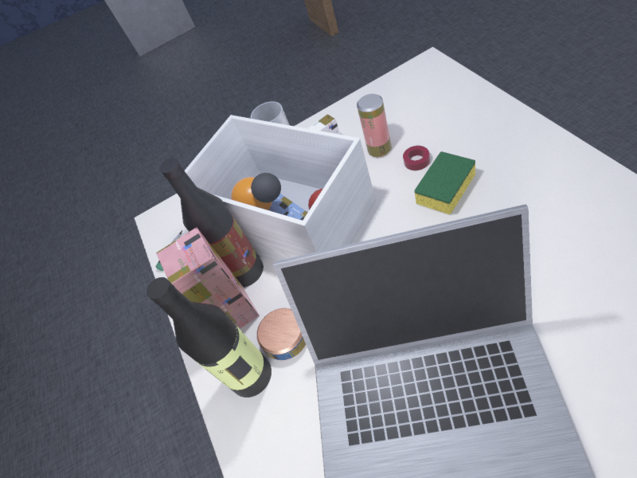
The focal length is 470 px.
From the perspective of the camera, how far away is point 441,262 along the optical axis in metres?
0.645

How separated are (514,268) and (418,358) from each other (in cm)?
20.1

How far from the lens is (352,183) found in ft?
2.741

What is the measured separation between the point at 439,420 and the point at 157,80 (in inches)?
101.61

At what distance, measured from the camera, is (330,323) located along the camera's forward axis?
2.328 ft

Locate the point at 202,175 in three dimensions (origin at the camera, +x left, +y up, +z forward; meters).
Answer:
(0.229, 0.125, 0.923)

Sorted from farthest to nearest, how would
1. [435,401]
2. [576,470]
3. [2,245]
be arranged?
[2,245] → [435,401] → [576,470]

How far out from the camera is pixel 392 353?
739 millimetres

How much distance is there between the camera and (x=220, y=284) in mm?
752

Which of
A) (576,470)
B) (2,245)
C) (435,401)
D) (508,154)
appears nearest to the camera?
(576,470)

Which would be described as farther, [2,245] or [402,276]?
[2,245]

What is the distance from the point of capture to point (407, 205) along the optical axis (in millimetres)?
917

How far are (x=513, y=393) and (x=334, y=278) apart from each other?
0.301m

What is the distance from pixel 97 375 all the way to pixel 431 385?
52.23 inches

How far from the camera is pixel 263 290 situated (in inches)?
35.02

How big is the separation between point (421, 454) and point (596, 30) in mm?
2044

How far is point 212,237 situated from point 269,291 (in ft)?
0.558

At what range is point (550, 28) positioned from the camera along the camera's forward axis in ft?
6.724

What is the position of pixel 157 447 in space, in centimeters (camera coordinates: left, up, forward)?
(48.4, -62.5, 140.0)

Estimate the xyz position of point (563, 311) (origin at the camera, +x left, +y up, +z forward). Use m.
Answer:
(-0.378, -0.112, 0.719)

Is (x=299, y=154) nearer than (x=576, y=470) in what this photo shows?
No

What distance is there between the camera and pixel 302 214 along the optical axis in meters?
0.925
